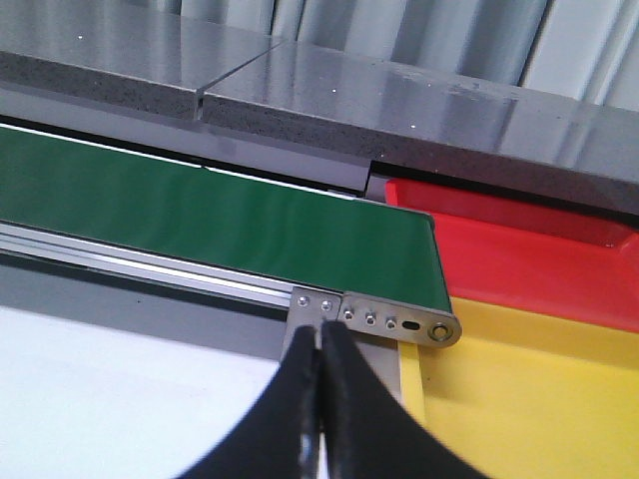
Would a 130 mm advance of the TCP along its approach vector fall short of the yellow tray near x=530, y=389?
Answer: yes
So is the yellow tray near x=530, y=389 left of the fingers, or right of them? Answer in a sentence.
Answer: The yellow tray near x=530, y=389 lies to the gripper's right.
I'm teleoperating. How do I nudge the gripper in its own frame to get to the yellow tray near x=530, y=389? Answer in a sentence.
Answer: Go 156 mm to the right, 174 mm down and 209 mm forward.
